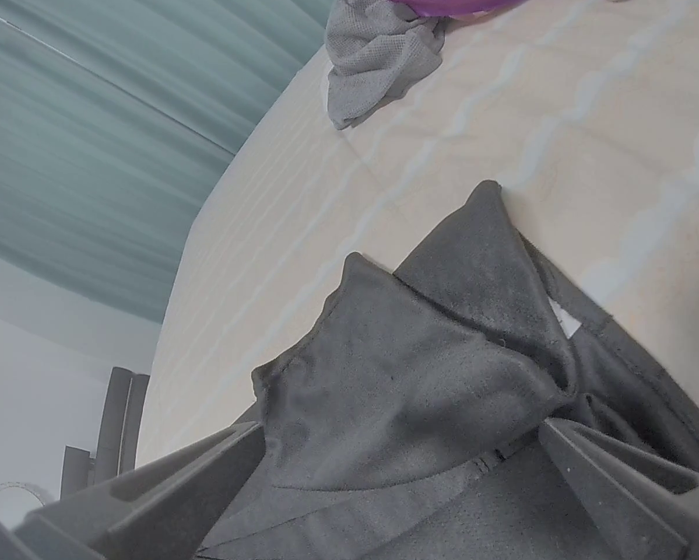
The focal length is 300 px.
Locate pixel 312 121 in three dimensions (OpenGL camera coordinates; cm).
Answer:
(-6.6, 26.1, -46.8)

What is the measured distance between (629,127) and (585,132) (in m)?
0.023

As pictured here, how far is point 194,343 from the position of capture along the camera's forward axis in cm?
50.2

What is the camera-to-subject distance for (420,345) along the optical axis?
14.6 centimetres

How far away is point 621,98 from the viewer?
0.341 feet

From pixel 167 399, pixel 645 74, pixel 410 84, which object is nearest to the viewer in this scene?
pixel 645 74

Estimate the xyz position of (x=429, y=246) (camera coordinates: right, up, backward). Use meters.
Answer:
(0.044, 0.019, -0.162)

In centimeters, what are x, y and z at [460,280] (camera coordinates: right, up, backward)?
(5.3, 0.0, -13.8)

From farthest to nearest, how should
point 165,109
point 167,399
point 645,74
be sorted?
point 165,109
point 167,399
point 645,74

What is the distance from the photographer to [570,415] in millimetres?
83

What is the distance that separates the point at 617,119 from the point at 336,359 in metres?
0.215

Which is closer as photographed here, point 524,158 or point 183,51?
point 524,158

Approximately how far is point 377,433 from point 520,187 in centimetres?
14.8

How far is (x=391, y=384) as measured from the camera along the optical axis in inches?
6.06

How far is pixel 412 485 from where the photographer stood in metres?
0.121

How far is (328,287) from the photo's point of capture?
0.793 ft

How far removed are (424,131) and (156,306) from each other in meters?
2.718

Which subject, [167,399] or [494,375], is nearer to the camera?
[494,375]

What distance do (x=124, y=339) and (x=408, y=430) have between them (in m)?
2.799

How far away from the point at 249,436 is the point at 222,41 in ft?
5.428

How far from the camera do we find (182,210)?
175.7 centimetres

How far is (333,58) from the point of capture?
0.297 m
